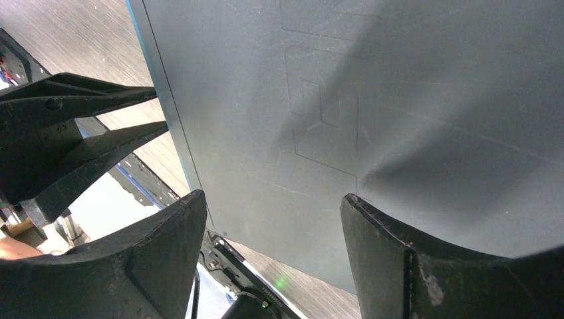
The image puts pixel (313,252) at a depth of 21.1 centimetres.
For pixel (123,270) versus pixel (139,156), closer to the camera is pixel (123,270).
The Euclidean distance from pixel (313,252) to pixel (287,90) measures 12.0 centimetres.
